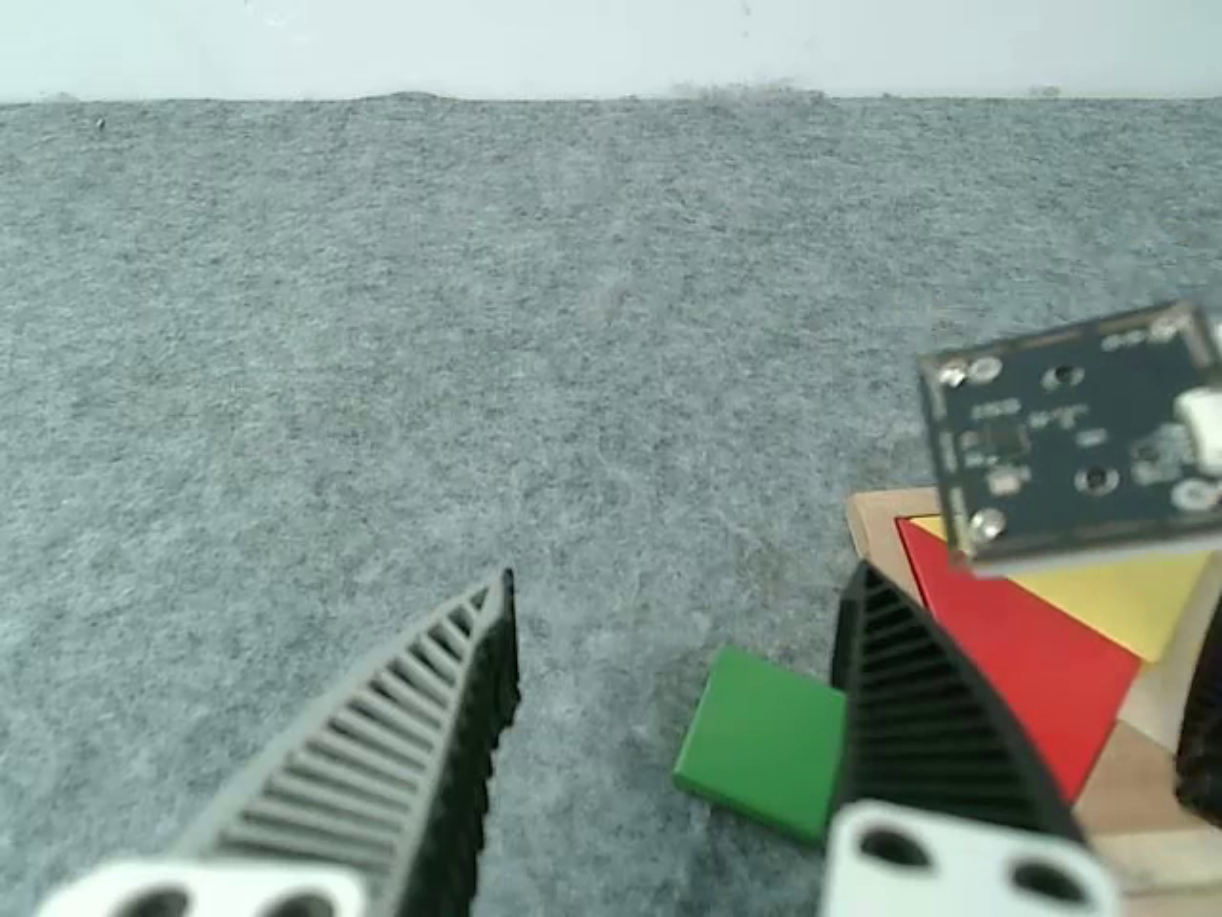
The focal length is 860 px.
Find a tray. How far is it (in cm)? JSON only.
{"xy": [884, 520], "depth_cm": 22.1}
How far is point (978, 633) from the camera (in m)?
0.20
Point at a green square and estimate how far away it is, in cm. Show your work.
Location: (764, 742)
Edges: (742, 815), (796, 674)
Span in the image = sqrt((796 - 742)^2 + (815 - 674)^2) = 151 px
True span ≈ 3.3 cm
Depth = focal length * true span / span in the image = 860 * 3.3 / 151 = 18.8 cm
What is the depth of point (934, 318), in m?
0.27
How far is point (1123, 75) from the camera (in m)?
0.33
